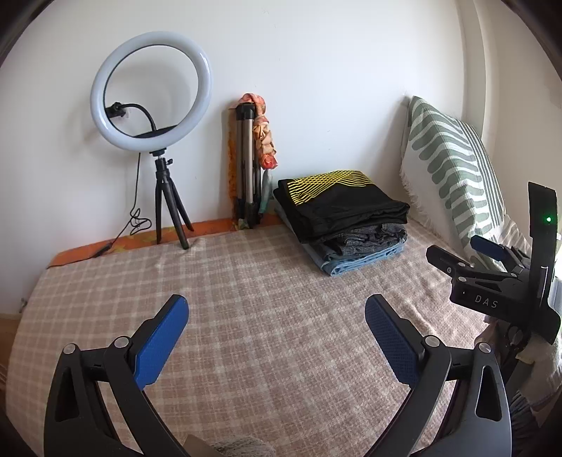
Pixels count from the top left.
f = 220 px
the folded tripod at column 246, row 165 distance to camera	46.3 cm
closer to camera (point column 187, row 149 vs point column 270, row 310)	point column 270, row 310
d(the folded tripod at column 246, row 165, point column 288, row 372)	40.8 cm
point column 435, row 86 distance to camera	55.4 cm
depth to point column 420, row 205	58.5 cm
direct distance point column 187, row 149–point column 285, row 352	47.4 cm
